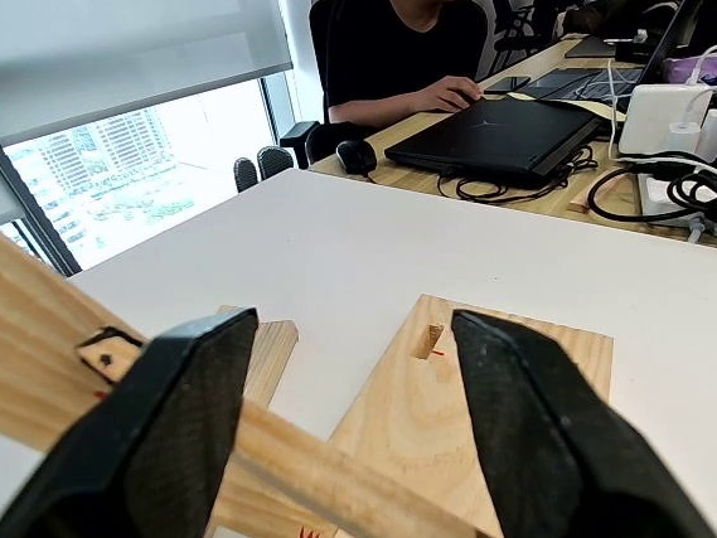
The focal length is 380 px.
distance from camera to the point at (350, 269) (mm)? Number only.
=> 402
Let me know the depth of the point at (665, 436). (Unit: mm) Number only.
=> 220
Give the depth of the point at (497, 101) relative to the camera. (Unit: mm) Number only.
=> 824
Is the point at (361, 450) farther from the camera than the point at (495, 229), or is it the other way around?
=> point at (495, 229)
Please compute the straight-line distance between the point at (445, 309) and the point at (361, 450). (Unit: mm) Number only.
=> 131
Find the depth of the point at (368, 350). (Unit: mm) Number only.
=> 303
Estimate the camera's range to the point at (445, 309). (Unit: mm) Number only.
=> 296
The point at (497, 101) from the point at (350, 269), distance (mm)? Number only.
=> 619
